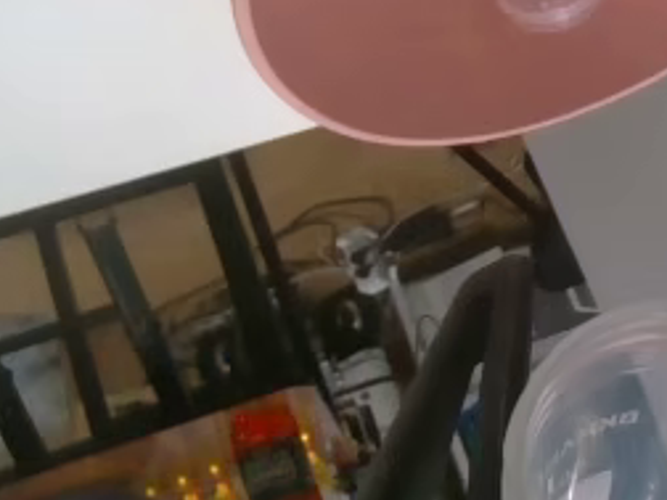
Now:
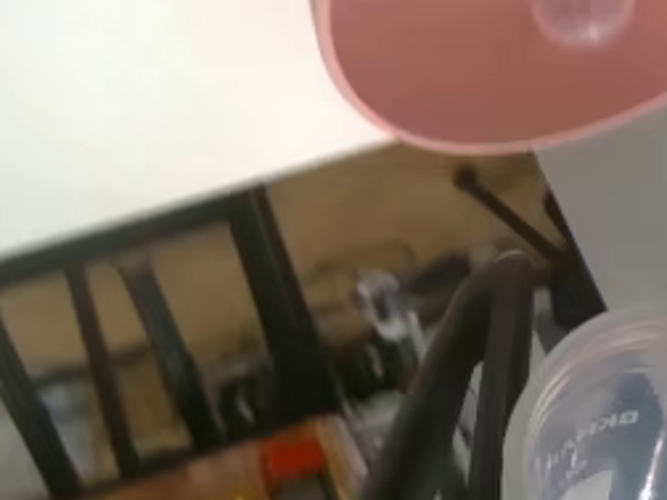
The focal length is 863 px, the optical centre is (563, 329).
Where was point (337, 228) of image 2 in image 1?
[314, 186]
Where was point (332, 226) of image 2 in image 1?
[308, 183]
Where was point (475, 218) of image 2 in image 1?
[454, 172]
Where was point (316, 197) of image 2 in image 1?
[291, 156]
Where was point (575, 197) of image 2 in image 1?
[553, 162]
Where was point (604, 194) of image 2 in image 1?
[583, 161]
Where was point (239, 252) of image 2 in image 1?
[205, 211]
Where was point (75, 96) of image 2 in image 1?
out of view
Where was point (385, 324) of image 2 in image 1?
[364, 279]
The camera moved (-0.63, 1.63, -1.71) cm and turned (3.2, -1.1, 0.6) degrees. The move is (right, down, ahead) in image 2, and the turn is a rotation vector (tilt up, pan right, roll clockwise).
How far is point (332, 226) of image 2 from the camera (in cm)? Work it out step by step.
Same point in image 1: (308, 183)
Lens distortion: small
With the camera's turn undone = (308, 183) rotated by (-3.2, 1.1, -0.6) degrees = (327, 235)
Disparity in y = 235 - 226 = 9 px, too small to triangulate
Depth by eye ≈ 191.3 cm
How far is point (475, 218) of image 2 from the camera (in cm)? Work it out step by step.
Same point in image 1: (454, 172)
Lens distortion: small
With the camera's turn undone = (454, 172) rotated by (-3.2, 1.1, -0.6) degrees = (470, 223)
Disparity in x = 470 - 475 = -5 px, too small to triangulate
Depth by eye ≈ 216.1 cm
